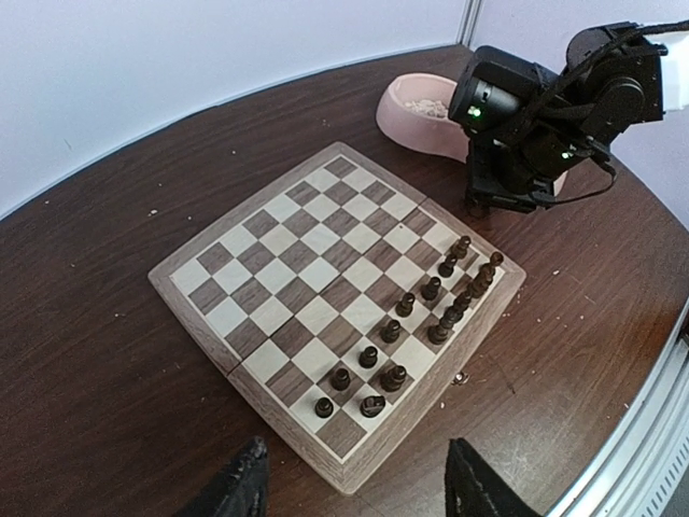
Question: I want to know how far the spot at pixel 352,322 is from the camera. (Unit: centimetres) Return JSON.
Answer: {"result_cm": 32.4}

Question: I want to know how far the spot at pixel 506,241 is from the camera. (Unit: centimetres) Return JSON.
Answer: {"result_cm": 41.7}

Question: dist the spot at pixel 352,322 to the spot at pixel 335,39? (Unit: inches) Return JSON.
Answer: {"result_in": 21.8}

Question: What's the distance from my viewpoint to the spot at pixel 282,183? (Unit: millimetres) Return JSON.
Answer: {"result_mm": 409}

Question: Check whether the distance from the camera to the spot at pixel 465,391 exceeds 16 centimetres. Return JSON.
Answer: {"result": true}

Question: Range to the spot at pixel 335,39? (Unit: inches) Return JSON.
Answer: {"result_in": 23.3}

